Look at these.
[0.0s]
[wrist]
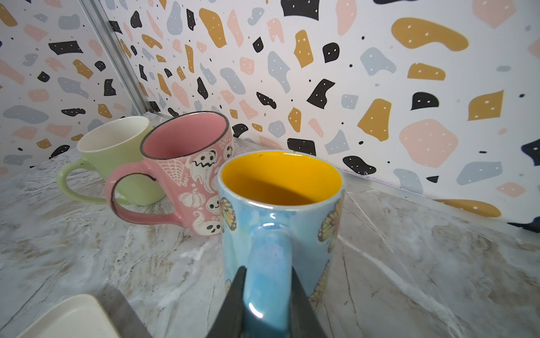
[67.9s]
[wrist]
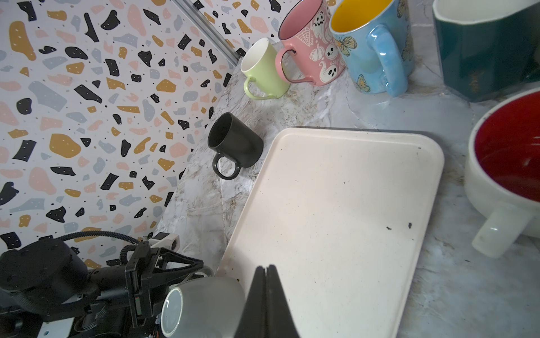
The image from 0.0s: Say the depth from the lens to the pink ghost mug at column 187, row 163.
16.3 centimeters
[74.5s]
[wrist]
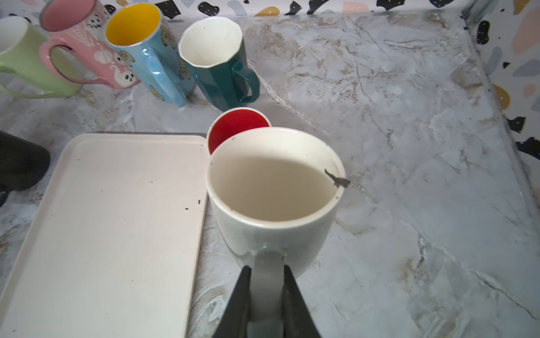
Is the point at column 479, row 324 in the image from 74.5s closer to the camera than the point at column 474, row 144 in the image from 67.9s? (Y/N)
N
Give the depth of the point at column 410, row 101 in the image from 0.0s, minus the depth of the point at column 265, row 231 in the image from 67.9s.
-11.3 centimeters
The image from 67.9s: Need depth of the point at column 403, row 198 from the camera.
22.4 centimeters
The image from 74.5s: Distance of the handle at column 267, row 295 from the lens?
7.2 centimeters
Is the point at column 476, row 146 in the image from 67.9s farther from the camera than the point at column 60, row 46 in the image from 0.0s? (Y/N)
N
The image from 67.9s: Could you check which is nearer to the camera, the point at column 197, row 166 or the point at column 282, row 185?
The point at column 282, row 185
